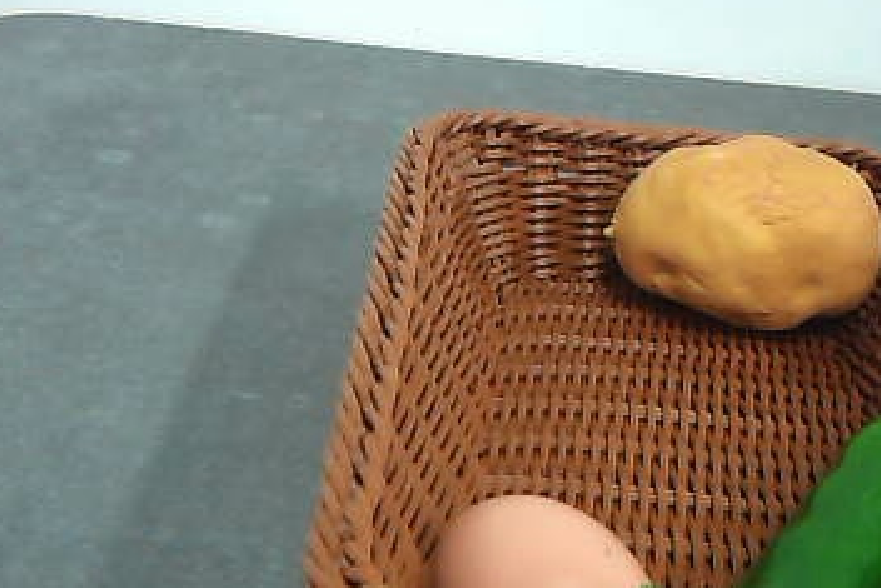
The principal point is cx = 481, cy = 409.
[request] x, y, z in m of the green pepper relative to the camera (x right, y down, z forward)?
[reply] (0.084, 0.034, 0.278)
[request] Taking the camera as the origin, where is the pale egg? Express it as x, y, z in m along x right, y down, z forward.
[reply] (0.011, 0.034, 0.244)
